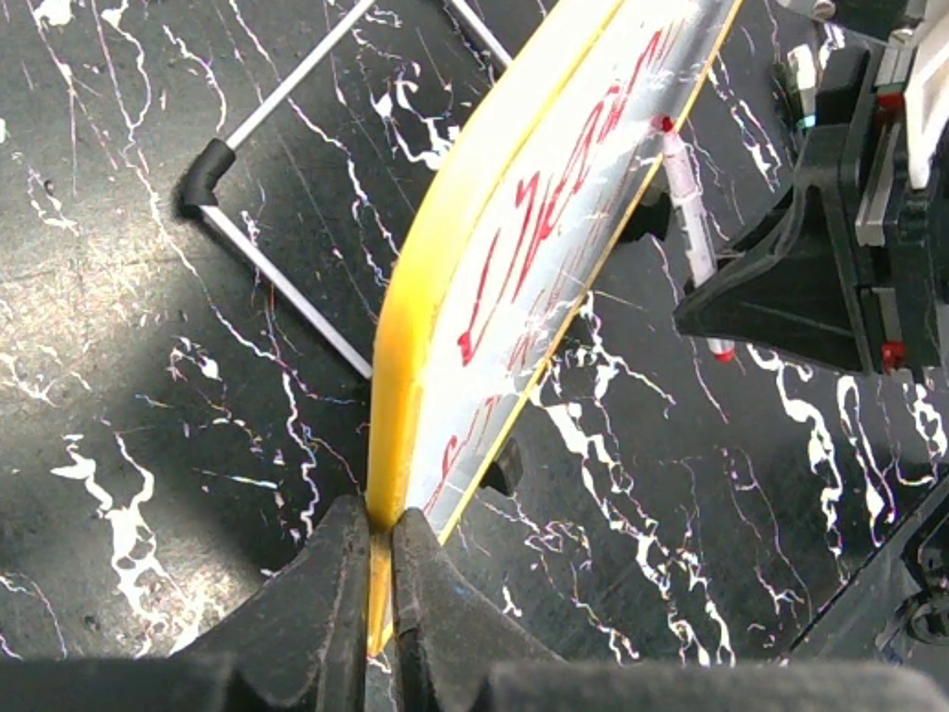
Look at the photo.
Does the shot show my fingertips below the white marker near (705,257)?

yes

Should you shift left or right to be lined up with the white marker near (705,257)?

right

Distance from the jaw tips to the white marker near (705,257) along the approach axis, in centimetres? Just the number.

16.8

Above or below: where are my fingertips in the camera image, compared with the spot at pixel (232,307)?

below

